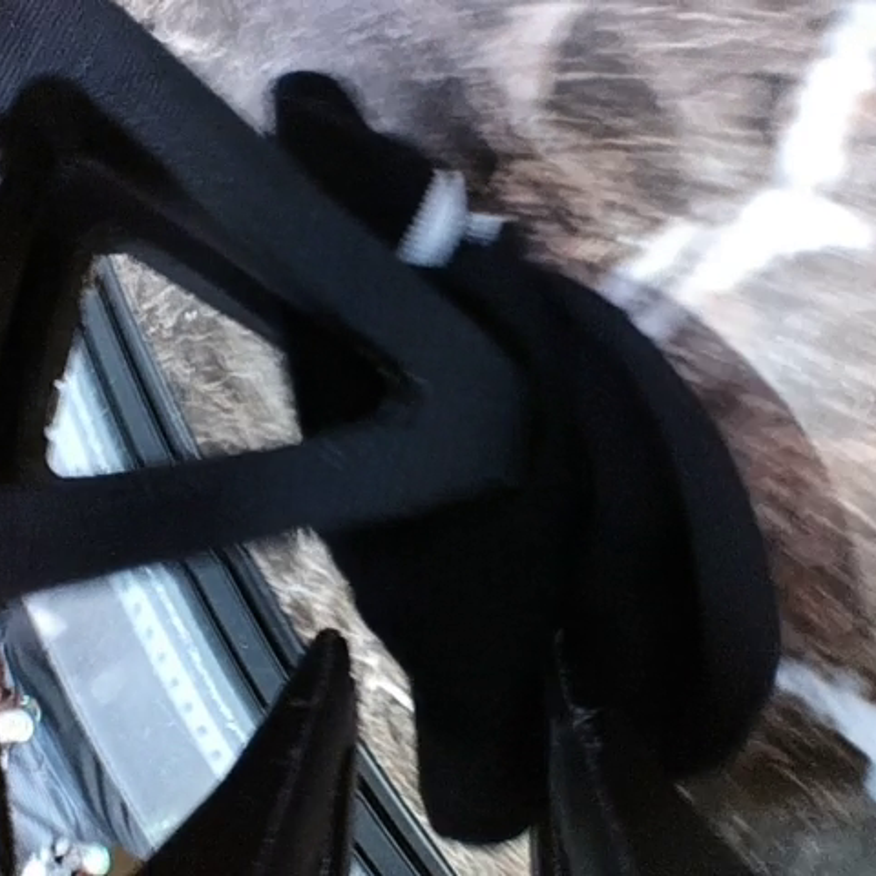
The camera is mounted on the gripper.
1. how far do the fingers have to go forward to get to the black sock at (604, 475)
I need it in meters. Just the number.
0.009
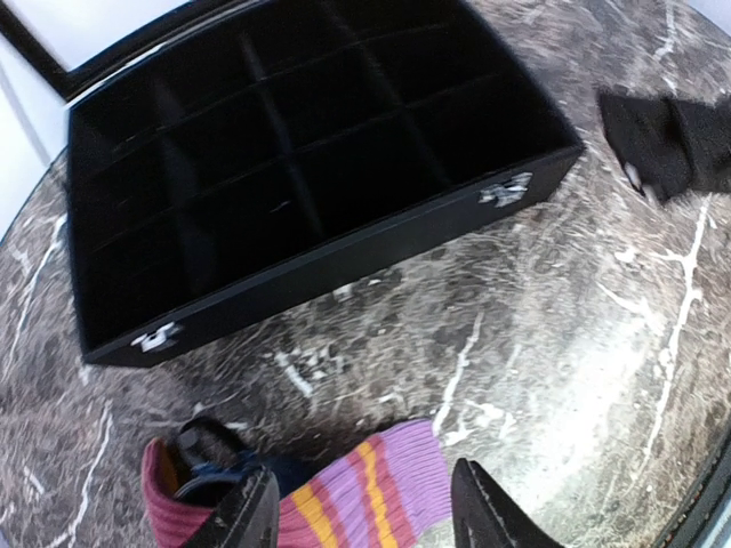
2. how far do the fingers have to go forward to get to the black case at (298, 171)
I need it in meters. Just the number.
0.195
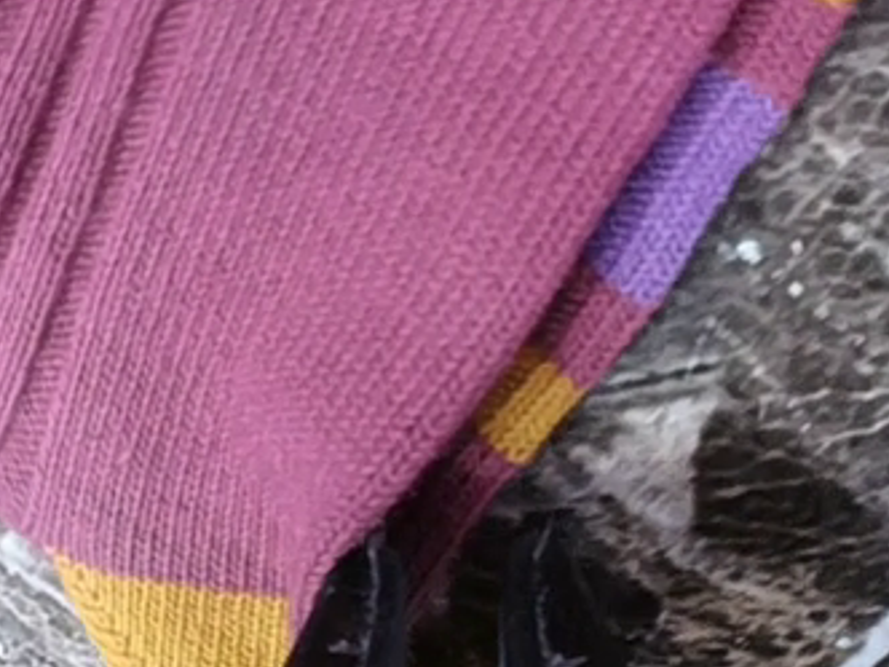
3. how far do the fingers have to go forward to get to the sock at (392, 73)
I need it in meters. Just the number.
0.030
